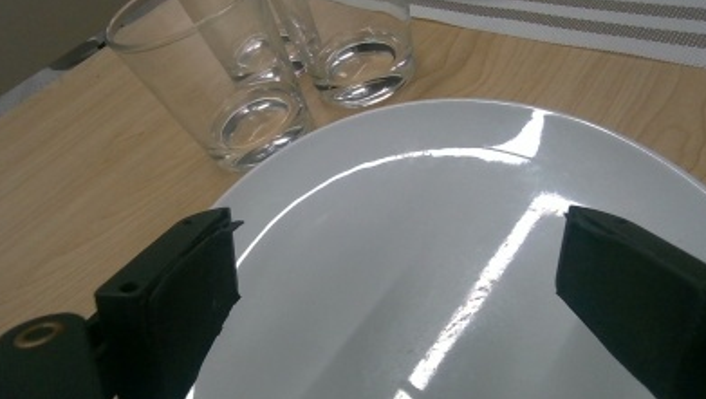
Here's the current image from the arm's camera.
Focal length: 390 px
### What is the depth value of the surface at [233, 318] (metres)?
approximately 0.156 metres

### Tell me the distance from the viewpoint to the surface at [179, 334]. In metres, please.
approximately 0.069 metres

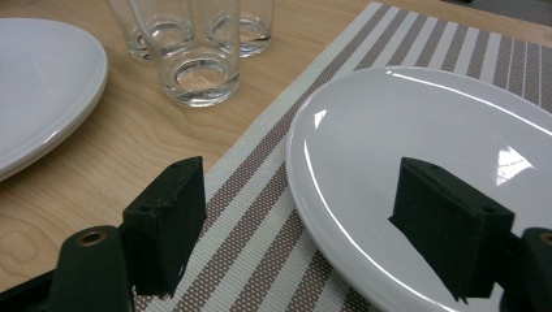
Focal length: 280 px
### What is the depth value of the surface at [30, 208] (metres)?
approximately 0.163 metres

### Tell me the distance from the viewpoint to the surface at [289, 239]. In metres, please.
approximately 0.155 metres

